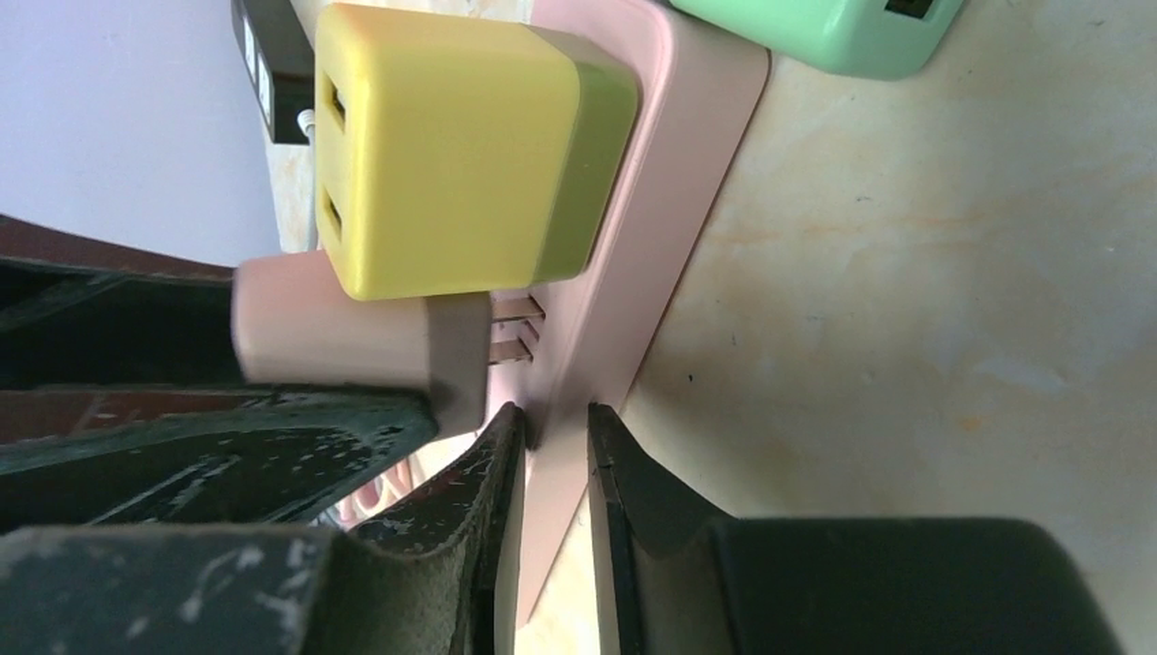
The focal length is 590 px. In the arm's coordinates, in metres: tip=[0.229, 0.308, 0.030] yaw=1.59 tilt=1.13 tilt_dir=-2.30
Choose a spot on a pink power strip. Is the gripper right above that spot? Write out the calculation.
Pink power strip: pixel (700, 68)
Where the gripper would land: (563, 412)
Gap right in the image ≈ 0.046 m
Gap up in the image ≈ 0.073 m
Image right, in the arm's axes = (cos(yaw), sin(yaw)) = (cos(1.59), sin(1.59)) = (-0.019, 1.000)
Image up, in the arm's axes = (-sin(yaw), cos(yaw)) = (-1.000, -0.019)
Move = gap right × image right + gap up × image up = 0.046 × (-0.019, 1.000) + 0.073 × (-1.000, -0.019) = (-0.074, 0.045) m
Target = tip + move = (0.229, 0.308) + (-0.074, 0.045) = (0.155, 0.353) m
Length of the move = √((-0.074)² + 0.045²) = 0.087 m
Lined up (within 0.02 m)? 0.087 ≥ 0.02, so no
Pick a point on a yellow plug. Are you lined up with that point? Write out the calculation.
Yellow plug: pixel (475, 109)
Where the gripper would land: (563, 412)
Gap right in the image ≈ 0.042 m (as if seen from straight overhead; perspective puts the point's pixel left of the landing spot)
Gap up in the image ≈ 0.063 m
Image right, in the arm's axes = (cos(yaw), sin(yaw)) = (cos(1.59), sin(1.59)) = (-0.019, 1.000)
Image up, in the arm's axes = (-sin(yaw), cos(yaw)) = (-1.000, -0.019)
Move = gap right × image right + gap up × image up = 0.042 × (-0.019, 1.000) + 0.063 × (-1.000, -0.019) = (-0.064, 0.041) m
Target = tip + move = (0.229, 0.308) + (-0.064, 0.041) = (0.165, 0.349) m
Length of the move = √((-0.064)² + 0.041²) = 0.076 m
Lined up (within 0.02 m)? 0.076 ≥ 0.02, so no
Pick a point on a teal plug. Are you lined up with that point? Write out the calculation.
Teal plug: pixel (857, 37)
Where the gripper would land: (563, 412)
Gap right in the image ≈ 0.073 m
Gap up in the image ≈ 0.072 m
Image right, in the arm's axes = (cos(yaw), sin(yaw)) = (cos(1.59), sin(1.59)) = (-0.019, 1.000)
Image up, in the arm's axes = (-sin(yaw), cos(yaw)) = (-1.000, -0.019)
Move = gap right × image right + gap up × image up = 0.073 × (-0.019, 1.000) + 0.072 × (-1.000, -0.019) = (-0.073, 0.072) m
Target = tip + move = (0.229, 0.308) + (-0.073, 0.072) = (0.156, 0.380) m
Length of the move = √((-0.073)² + 0.072²) = 0.103 m
Lined up (within 0.02 m)? 0.103 ≥ 0.02, so no
